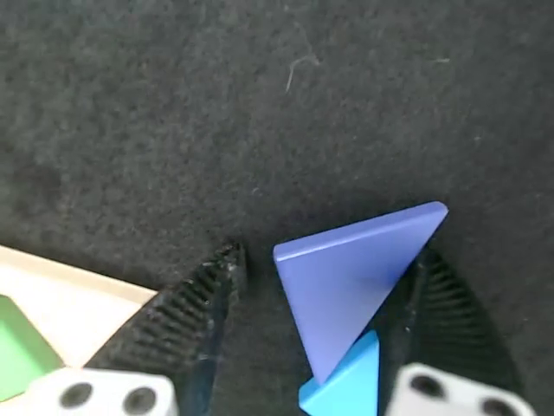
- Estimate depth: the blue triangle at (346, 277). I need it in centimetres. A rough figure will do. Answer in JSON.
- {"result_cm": 11}
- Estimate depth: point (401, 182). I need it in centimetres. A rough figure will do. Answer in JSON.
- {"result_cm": 11}
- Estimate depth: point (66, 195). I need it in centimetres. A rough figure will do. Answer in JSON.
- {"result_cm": 11}
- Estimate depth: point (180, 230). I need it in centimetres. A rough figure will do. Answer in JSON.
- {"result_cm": 11}
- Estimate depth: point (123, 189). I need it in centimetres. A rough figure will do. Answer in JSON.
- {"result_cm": 11}
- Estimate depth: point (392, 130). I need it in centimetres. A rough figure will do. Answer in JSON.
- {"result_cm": 10}
